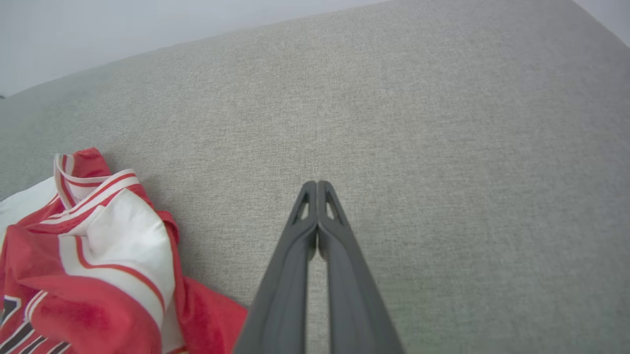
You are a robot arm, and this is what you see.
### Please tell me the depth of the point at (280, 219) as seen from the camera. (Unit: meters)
~0.176 m

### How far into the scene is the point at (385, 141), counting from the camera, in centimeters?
~19.3 cm

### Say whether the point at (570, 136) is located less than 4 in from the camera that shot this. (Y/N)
N

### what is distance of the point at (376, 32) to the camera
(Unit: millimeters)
~277 mm

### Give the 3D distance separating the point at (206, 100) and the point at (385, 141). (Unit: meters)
~0.196 m

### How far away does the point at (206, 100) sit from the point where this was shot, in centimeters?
~26.3 cm

